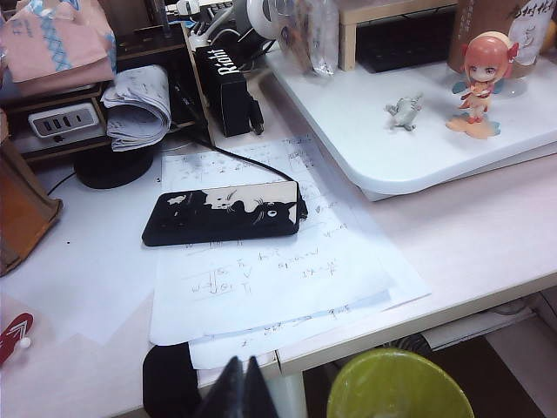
Question: How long is it, the black phone? I need it in centimeters.
Answer: ~16.5 cm

Question: Give the depth of the black phone relative to the camera. I need it in centimeters.
Answer: ~42.2 cm

Question: What's the depth of the green bin in this frame? I need it in centimeters.
Answer: ~82.6 cm

